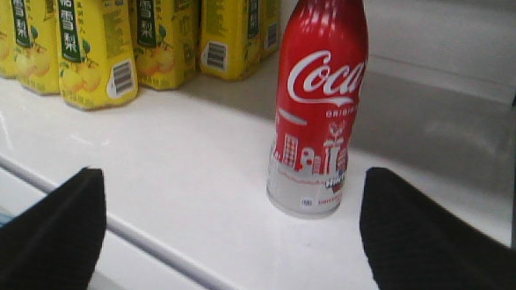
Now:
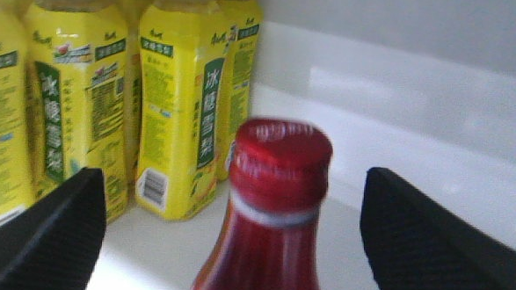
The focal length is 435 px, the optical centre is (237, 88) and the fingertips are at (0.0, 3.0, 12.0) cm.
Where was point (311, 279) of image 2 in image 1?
out of view
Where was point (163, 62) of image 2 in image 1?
out of view
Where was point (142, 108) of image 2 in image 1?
out of view
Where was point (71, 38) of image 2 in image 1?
out of view
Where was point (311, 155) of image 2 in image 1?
out of view
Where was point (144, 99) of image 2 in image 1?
out of view
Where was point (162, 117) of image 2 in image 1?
out of view
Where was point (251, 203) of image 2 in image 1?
out of view
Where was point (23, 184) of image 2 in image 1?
[130, 43]
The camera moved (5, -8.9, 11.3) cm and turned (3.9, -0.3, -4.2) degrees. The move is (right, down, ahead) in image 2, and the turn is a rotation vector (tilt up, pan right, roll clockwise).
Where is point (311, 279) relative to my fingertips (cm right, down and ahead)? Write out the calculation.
Same point in image 1: out of view, so can't triangulate
Estimated depth ~ 13.0 cm
Right of the camera = (x - centre x) * depth / focal length = (311 - 237) * 13.0 / 435 = 2.2 cm
Down from the camera = (y - centre y) * depth / focal length = (279 - 88) * 13.0 / 435 = 5.7 cm
From the fingertips = (right, down, depth) - fingertips = (2.2, 5.7, 13.0) - (0.0, 3.0, 12.0) = (2.2, 2.7, 1.0) cm
Between the fingers? no
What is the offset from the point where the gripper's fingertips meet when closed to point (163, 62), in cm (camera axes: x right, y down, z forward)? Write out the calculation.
Same point in image 1: out of view, so can't triangulate
Estimated depth ~ 32.1 cm
Right of the camera = (x - centre x) * depth / focal length = (163 - 237) * 32.1 / 435 = -5.5 cm
Down from the camera = (y - centre y) * depth / focal length = (62 - 88) * 32.1 / 435 = -1.9 cm
From the fingertips = (right, down, depth) - fingertips = (-5.5, -1.9, 32.1) - (0.0, 3.0, 12.0) = (-5.5, -4.9, 20.1) cm
Between the fingers? no
